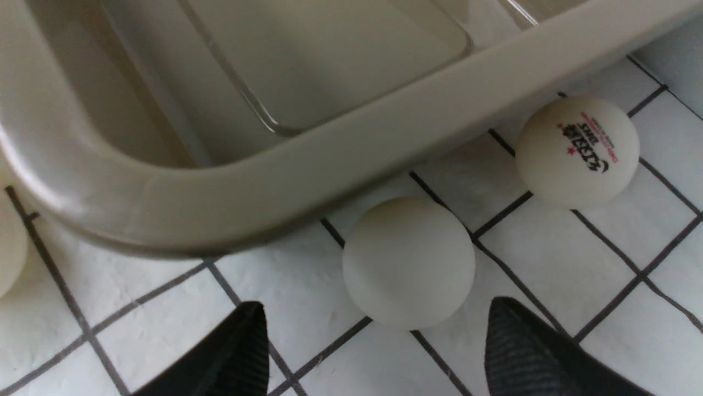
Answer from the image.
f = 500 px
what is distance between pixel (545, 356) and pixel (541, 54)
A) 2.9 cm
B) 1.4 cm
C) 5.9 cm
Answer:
C
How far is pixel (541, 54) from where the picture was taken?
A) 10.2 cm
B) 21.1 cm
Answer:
A
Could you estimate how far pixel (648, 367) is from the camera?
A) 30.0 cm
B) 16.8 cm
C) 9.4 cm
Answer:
B
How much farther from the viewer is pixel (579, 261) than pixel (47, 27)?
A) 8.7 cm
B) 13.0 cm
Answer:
A
